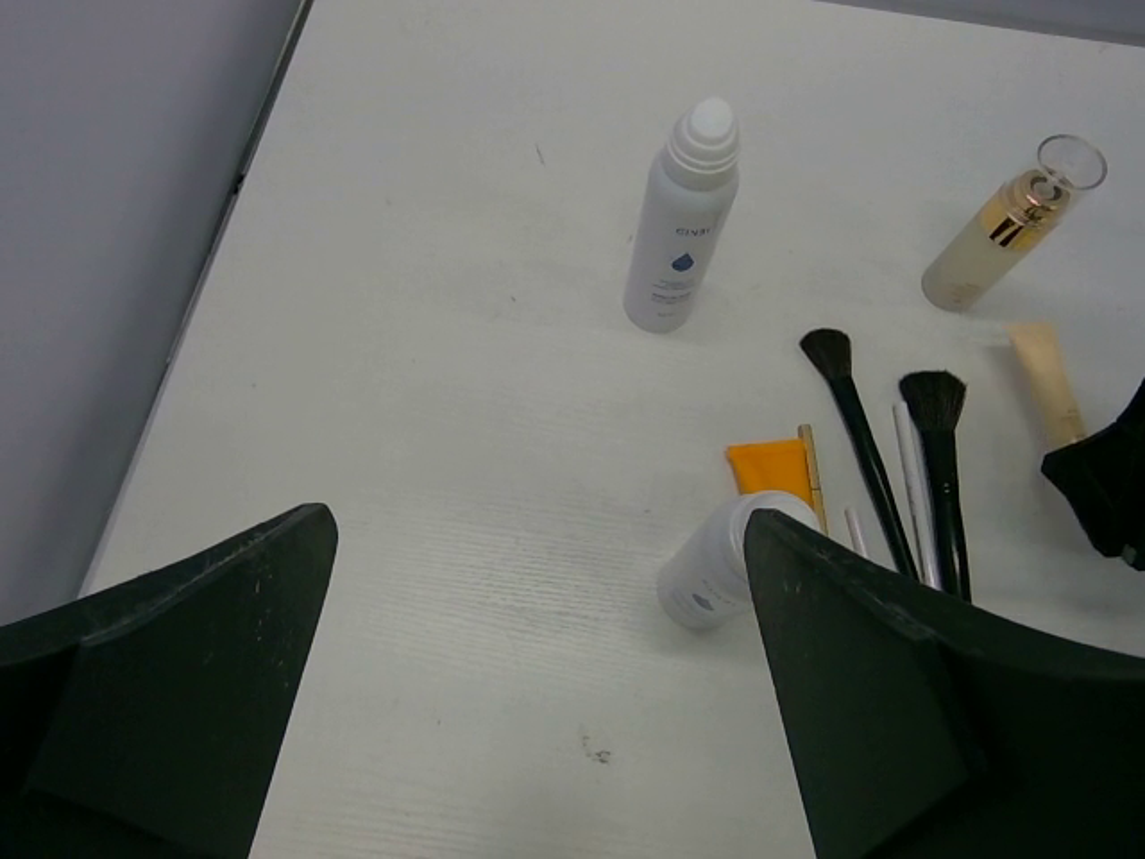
<question>Tell me if the white bottle at pixel 693,178 would slide into a 77 millimeters opening without touching the sides.</question>
<answer>yes</answer>
<question>What is the distance between the camera and the beige tube at pixel 1034,339? In millimetres, please.</question>
<answer>436 millimeters</answer>
<question>Estimate the camera's range to the white bottle at pixel 693,178. In millimetres, please.</question>
<answer>306 millimeters</answer>
